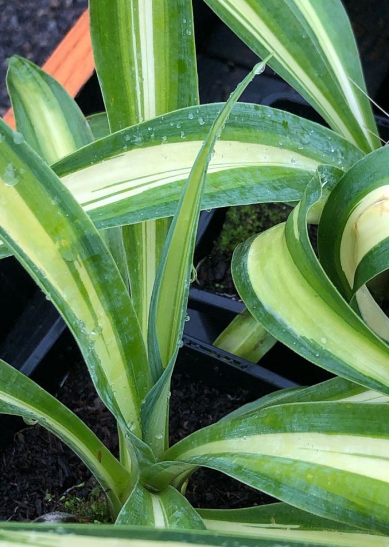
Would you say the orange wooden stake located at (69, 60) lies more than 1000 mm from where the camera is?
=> no
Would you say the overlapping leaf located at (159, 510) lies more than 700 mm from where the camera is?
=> no
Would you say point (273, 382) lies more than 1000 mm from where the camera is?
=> no
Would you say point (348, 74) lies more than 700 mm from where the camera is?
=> no
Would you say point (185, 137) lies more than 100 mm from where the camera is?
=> yes
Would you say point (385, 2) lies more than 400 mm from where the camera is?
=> yes
